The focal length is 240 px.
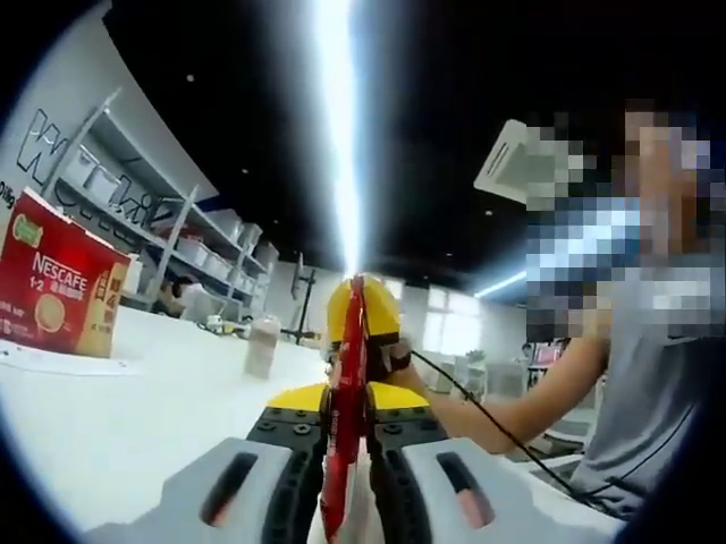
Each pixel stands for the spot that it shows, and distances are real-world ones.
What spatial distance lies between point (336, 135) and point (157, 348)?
2146 millimetres

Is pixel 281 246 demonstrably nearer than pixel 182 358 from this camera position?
No

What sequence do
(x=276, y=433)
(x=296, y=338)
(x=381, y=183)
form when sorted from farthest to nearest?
(x=381, y=183), (x=296, y=338), (x=276, y=433)

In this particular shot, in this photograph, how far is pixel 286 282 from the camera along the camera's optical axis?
4.720 metres

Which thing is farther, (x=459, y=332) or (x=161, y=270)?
(x=459, y=332)

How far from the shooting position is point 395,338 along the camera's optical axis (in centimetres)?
16.2

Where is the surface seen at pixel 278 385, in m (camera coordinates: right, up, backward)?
(-0.186, -0.269, -0.512)

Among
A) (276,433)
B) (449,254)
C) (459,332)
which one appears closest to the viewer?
(276,433)

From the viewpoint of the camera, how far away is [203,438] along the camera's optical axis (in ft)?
0.588

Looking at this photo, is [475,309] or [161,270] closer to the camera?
[161,270]

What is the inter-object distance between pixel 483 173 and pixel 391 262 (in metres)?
2.781

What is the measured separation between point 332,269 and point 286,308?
1.300m

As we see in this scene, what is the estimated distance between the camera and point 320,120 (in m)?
1.818

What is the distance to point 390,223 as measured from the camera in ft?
10.738

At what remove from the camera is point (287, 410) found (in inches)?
3.05

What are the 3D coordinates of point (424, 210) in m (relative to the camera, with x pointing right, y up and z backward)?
(0.850, 0.792, -2.797)

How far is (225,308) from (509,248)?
12.283 feet

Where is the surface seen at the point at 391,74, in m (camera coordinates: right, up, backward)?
(0.260, 1.441, -1.258)

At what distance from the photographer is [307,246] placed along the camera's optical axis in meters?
4.579

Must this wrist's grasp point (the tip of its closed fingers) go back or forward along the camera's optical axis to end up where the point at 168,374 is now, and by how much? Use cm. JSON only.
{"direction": "forward", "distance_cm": 17.7}

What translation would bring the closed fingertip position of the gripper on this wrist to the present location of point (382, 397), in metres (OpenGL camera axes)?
(0.014, 0.000, 0.035)

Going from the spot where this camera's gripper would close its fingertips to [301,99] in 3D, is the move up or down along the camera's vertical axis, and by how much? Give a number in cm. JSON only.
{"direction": "up", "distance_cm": 153.6}

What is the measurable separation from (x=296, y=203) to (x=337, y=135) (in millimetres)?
1480

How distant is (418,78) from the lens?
124.4 cm

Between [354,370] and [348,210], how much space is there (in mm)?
3115

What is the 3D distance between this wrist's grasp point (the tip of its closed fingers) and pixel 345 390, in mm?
25

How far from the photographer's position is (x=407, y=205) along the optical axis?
279.7cm
